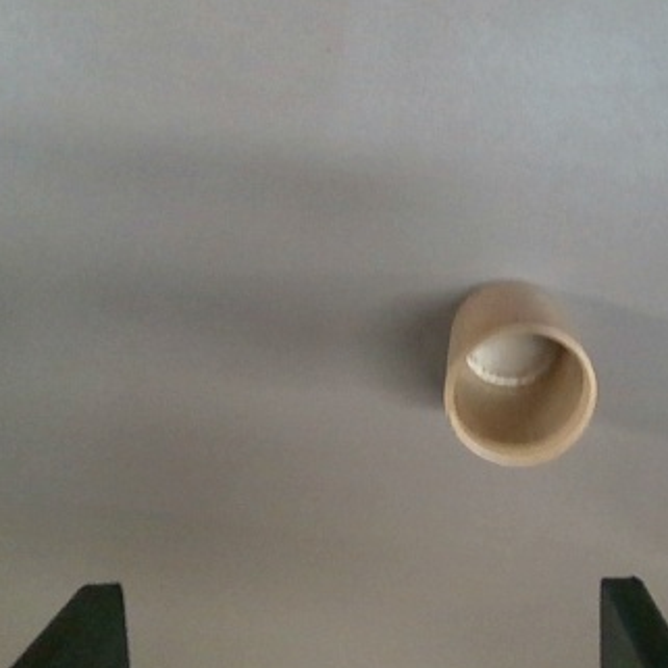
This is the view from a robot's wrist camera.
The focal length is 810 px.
What lateral offset do the fingertips have to make up to be aligned with the cup seen at 521,377, in cm? Return JSON. Count right as positive.
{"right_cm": 8}

i need the depth for the cup seen at 521,377
(in cm) Return JSON.
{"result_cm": 54}

